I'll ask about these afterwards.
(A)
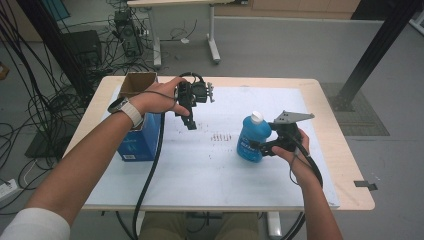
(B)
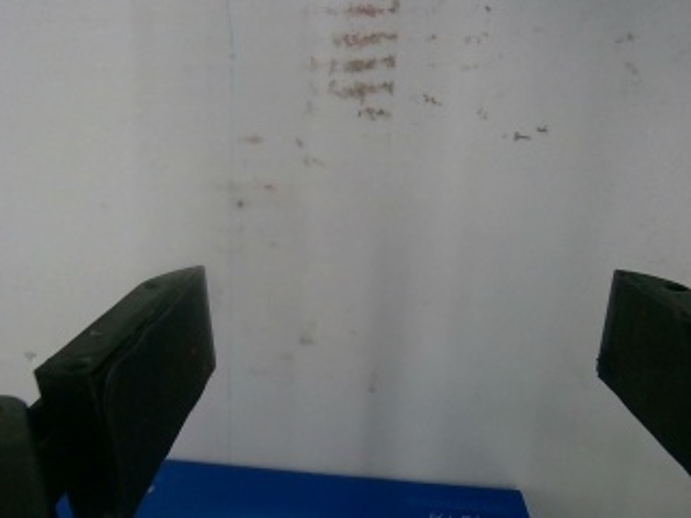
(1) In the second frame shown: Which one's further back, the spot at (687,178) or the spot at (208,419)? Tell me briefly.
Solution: The spot at (208,419).
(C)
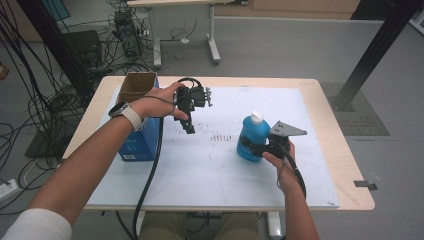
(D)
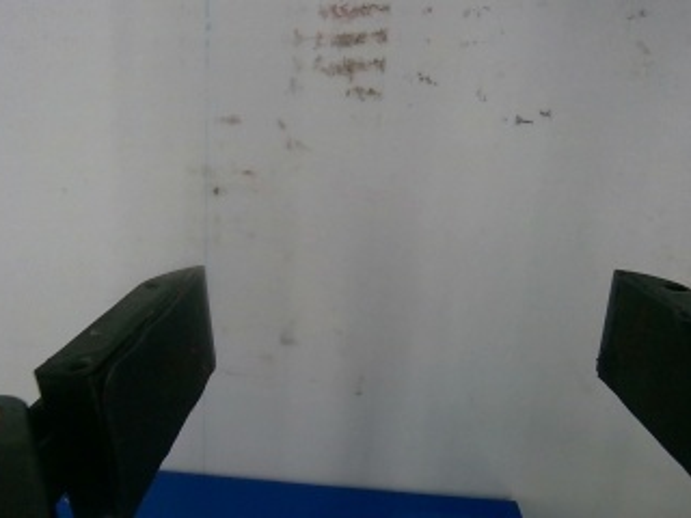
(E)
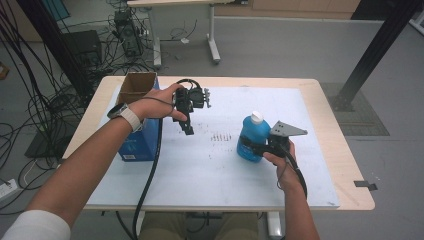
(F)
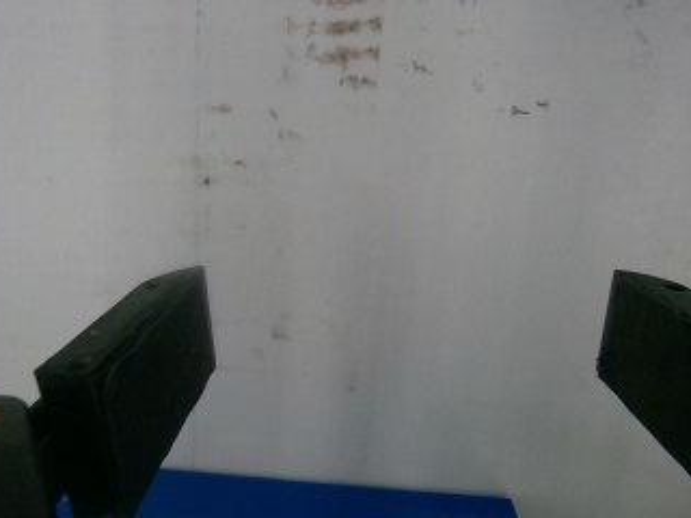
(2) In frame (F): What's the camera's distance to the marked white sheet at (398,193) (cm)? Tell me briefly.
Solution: About 20.2 centimetres from the camera.
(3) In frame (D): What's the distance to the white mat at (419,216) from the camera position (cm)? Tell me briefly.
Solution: That's 20.7 centimetres.
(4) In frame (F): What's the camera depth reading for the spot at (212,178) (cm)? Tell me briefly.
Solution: Close to 20.8 centimetres.
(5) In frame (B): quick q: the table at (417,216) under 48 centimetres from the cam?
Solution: Yes.
